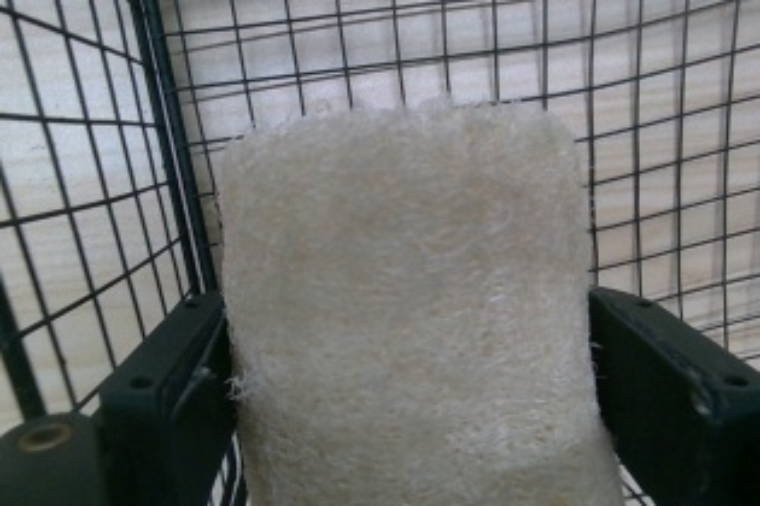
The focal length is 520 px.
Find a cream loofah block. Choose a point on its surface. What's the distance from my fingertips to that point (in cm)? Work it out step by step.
Where the fingertips would meet: pixel (409, 319), depth ~ 11.2 cm
Cream loofah block: pixel (430, 468), depth ~ 7.2 cm
Forward = object depth - fingertip depth = 7.2 - 11.2 = -4.0 cm
Right of the fingertips ~ -0.1 cm
Down from the fingertips ~ 1.8 cm
Distance = sqrt(forward**2 + right**2 + down**2) = sqrt((-4.0)**2 + (-0.1)**2 + 1.8**2) = 4.4 cm
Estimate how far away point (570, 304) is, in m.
0.08
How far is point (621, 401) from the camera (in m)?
0.08
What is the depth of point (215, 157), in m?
0.14
